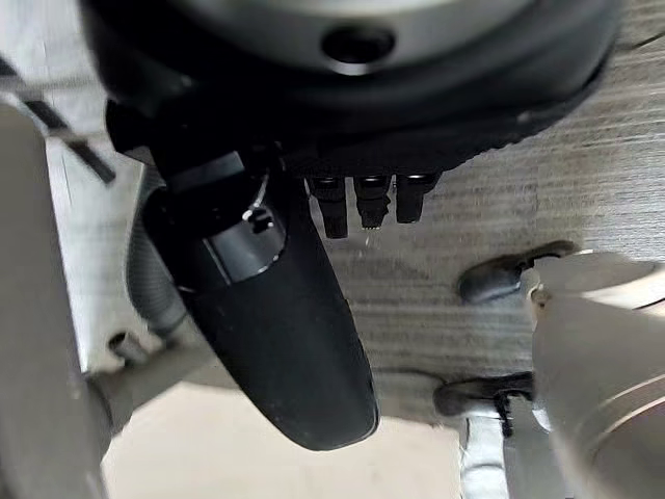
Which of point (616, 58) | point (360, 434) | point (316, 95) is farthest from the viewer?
point (616, 58)

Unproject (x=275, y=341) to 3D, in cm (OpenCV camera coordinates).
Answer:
(-1.3, 1.9, 7.4)

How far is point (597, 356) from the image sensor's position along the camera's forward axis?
21.0cm

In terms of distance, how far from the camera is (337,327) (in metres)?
0.09

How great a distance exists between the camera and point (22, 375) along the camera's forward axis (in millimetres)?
184

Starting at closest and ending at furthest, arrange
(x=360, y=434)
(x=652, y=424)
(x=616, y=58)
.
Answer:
(x=360, y=434), (x=652, y=424), (x=616, y=58)

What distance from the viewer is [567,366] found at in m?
0.22

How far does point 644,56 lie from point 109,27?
29.83 inches

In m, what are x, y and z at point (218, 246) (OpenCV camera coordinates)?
(-0.022, -0.002, 0.060)

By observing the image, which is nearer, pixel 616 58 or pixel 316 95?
pixel 316 95

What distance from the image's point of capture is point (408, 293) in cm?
67.0

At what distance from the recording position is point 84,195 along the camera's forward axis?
3.128 ft

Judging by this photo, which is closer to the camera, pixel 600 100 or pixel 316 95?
pixel 316 95

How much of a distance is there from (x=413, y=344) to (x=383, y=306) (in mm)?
104

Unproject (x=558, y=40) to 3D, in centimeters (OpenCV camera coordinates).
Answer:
(3.3, -3.2, 4.5)

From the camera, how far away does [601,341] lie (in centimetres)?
22.0

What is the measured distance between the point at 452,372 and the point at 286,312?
689mm

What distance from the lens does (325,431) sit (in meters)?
0.09

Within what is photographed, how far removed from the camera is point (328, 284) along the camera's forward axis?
82 mm

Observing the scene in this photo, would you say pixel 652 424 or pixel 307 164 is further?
pixel 652 424

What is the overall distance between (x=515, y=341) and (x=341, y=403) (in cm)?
64.3

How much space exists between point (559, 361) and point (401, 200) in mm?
204

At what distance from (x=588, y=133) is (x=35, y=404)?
768 millimetres
